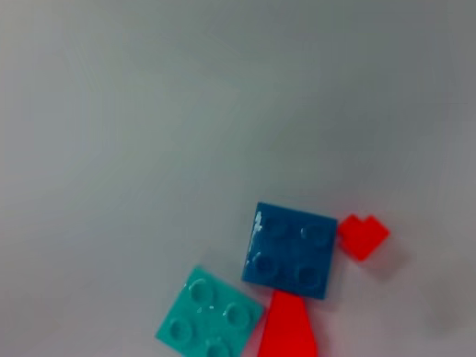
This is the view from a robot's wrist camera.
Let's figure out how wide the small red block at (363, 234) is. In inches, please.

Somewhere near 0.7 inches.

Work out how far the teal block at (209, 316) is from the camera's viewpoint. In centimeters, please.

Roughly 20.9 centimeters from the viewpoint.

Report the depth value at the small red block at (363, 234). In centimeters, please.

The small red block at (363, 234) sits about 21.0 centimeters away.

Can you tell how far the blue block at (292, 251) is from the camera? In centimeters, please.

Maybe 20.9 centimeters.

